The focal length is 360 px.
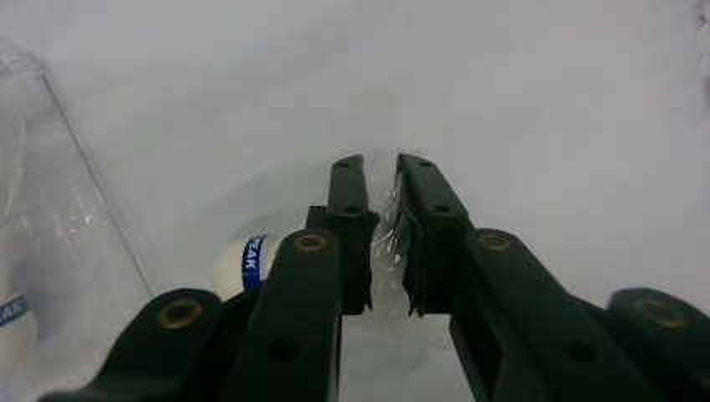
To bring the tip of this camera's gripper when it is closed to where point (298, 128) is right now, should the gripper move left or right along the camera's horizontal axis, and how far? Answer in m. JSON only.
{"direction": "left", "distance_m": 0.032}

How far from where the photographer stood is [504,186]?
0.478 ft

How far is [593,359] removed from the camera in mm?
51

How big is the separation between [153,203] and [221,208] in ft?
0.087

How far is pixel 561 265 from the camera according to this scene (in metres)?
0.143

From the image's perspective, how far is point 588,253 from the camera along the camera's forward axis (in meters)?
0.144

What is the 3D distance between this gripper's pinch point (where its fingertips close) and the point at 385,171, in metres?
0.029

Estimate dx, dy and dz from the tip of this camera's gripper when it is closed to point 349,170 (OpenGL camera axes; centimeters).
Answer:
(-1.2, 1.1, 0.2)

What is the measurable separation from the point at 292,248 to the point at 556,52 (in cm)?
14.5

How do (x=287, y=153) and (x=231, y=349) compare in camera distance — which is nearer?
(x=231, y=349)

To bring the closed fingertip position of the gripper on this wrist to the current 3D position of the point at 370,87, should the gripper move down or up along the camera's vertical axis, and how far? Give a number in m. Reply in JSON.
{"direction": "up", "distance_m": 0.048}

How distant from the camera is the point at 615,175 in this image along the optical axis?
148 millimetres

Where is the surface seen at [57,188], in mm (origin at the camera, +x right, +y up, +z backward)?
(-114, 5, -138)

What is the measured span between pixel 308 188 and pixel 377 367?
73mm

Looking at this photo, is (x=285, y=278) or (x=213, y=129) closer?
(x=285, y=278)

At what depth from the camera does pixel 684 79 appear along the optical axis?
154mm

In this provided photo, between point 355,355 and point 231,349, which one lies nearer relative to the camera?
point 231,349

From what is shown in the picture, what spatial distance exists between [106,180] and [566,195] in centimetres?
18.2

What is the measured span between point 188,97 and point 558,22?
0.159 metres

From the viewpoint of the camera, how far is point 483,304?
6.8cm

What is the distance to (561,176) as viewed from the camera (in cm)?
14.7

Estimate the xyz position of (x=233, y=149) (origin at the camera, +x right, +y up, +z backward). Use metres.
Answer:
(-0.048, 0.020, -0.143)

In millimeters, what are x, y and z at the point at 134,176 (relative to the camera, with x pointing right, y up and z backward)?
(-86, 10, -140)

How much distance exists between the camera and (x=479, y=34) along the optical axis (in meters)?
0.153

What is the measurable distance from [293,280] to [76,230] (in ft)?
0.389
